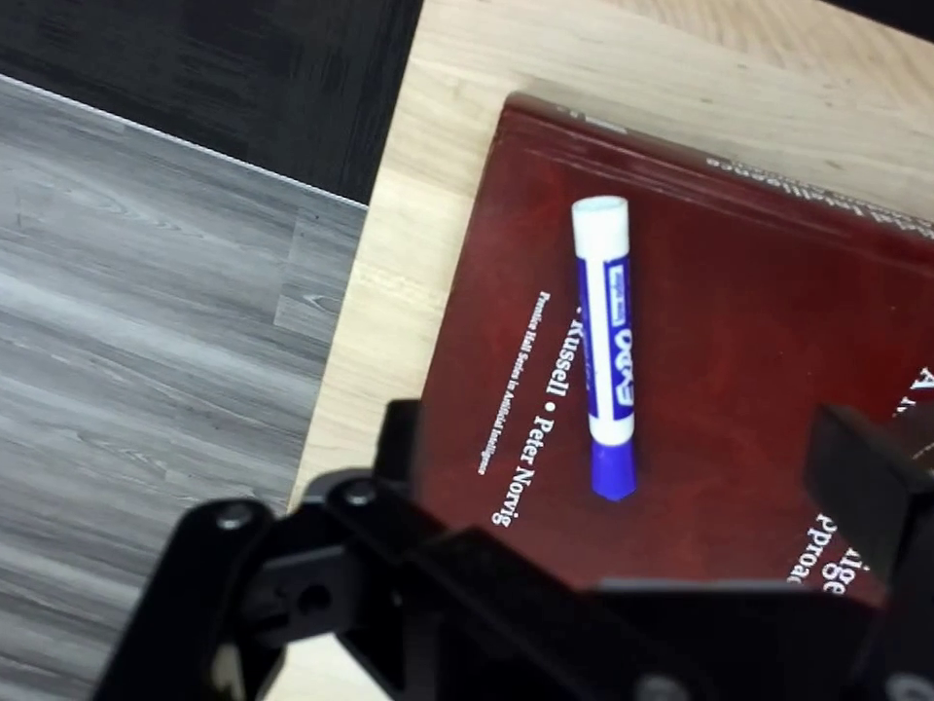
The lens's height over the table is 29.2 cm.
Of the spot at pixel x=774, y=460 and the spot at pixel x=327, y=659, the spot at pixel x=774, y=460 is higher.
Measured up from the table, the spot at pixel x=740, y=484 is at 3.7 cm.
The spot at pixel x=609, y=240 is 5.3 cm above the table.
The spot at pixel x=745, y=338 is 3.8 cm above the table.
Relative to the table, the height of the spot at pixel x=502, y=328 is 3.7 cm.
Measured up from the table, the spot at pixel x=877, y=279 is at 3.9 cm.
